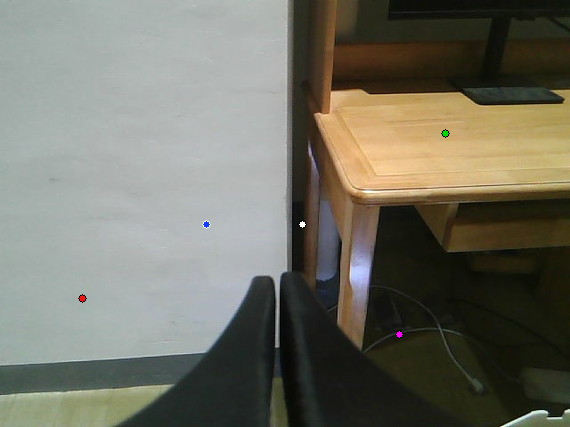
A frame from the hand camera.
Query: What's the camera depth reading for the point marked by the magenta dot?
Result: Its depth is about 133.2 centimetres.
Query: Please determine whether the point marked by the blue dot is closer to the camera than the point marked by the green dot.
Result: Nope.
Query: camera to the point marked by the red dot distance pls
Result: 100.7 centimetres or so.
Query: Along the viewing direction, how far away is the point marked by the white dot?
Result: 127.2 centimetres.
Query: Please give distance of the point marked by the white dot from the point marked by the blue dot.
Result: Approximately 40.9 centimetres.
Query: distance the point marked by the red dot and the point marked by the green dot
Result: Close to 84.2 centimetres.
